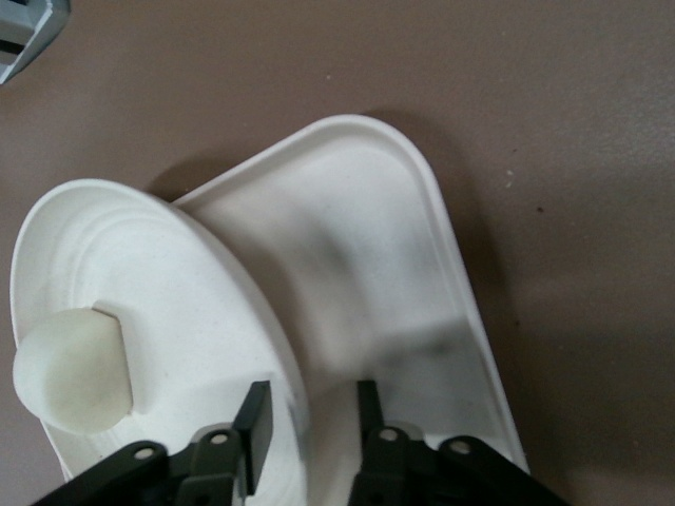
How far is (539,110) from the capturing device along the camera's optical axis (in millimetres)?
117

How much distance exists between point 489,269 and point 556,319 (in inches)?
0.96

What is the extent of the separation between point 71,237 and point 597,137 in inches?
8.88

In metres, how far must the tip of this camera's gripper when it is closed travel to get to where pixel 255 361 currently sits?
0.03

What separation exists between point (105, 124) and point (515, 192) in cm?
20.9

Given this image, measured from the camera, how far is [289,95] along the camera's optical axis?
0.16 metres

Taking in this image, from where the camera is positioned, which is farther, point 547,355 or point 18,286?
point 18,286

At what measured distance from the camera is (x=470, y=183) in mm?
129

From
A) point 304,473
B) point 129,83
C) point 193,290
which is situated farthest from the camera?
point 129,83

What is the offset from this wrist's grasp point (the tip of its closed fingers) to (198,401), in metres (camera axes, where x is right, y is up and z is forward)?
(-0.057, -0.010, 0.030)

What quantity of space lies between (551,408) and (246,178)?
13.6cm

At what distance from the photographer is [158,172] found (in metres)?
0.20

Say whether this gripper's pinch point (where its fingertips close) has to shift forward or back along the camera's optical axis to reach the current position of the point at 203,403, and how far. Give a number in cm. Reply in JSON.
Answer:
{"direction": "forward", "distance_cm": 2.9}

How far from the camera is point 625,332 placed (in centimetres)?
11.4

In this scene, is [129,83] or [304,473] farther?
[129,83]

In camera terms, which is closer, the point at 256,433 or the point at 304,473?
the point at 256,433

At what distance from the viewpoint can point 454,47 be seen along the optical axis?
12.6cm

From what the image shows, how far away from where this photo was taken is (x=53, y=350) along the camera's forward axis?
0.19 meters

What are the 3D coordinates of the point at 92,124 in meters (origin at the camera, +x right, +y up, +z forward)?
(-0.138, 0.072, 0.225)

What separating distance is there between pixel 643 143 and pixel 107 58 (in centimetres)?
23.7

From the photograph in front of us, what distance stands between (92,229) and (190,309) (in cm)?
6.6

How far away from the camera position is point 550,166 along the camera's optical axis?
11.7 cm

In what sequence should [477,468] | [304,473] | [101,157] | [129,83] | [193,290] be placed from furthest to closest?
[101,157] → [129,83] → [193,290] → [304,473] → [477,468]

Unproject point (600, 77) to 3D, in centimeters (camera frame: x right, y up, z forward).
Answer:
(7.0, 4.8, 10.8)

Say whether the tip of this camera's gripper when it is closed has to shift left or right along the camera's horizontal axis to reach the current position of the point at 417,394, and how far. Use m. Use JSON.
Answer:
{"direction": "right", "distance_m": 0.038}

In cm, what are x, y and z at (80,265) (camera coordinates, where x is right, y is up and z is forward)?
(-13.6, -0.5, 21.2)

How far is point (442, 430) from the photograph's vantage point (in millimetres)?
144
